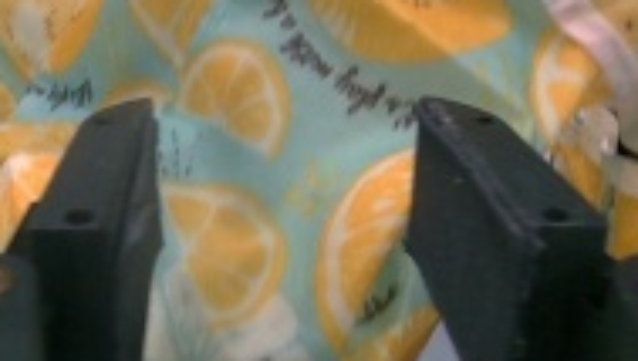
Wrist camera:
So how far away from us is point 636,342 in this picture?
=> Seen from the camera, point 636,342 lies at a depth of 6.9 cm.
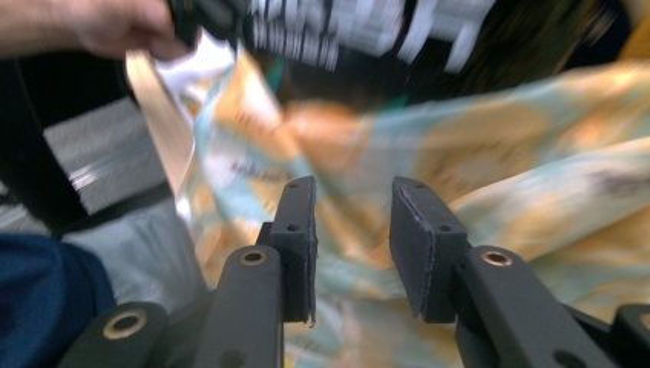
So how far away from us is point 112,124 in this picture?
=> Seen from the camera, point 112,124 lies at a depth of 155.2 cm.
